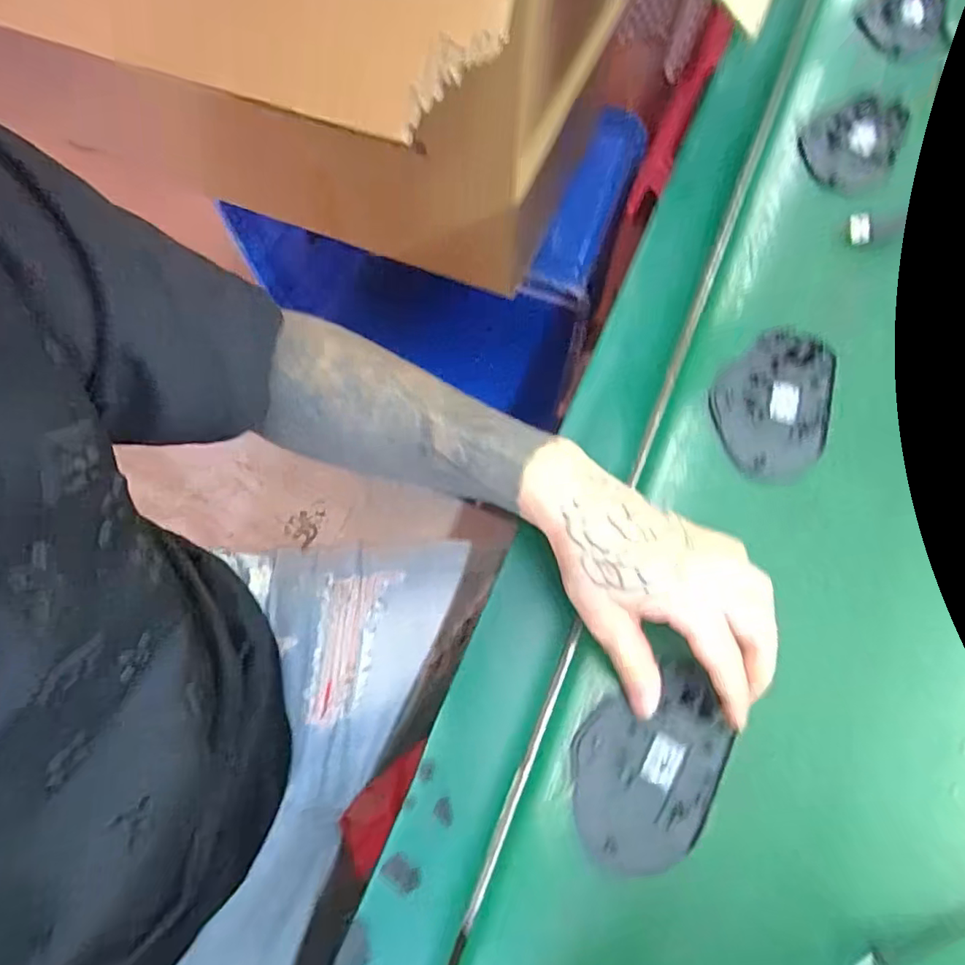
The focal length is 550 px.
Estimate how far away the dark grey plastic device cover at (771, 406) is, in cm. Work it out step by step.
Edges: (773, 329), (773, 483)
True span ≈ 10.3 cm
Apparent span = 483 − 329 = 154 px
Depth = focal length × true span / apparent span = 550 × 10.3 / 154 = 36.8 cm
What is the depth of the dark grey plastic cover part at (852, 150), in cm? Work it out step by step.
Edges: (797, 137), (905, 137)
True span ≈ 8.9 cm
Apparent span = 905 − 797 = 108 px
Depth = focal length × true span / apparent span = 550 × 8.9 / 108 = 45.3 cm
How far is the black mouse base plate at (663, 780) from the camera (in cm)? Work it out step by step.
Edges: (663, 666), (663, 872)
True span ≈ 11.1 cm
Apparent span = 872 − 666 = 206 px
Depth = focal length × true span / apparent span = 550 × 11.1 / 206 = 29.6 cm
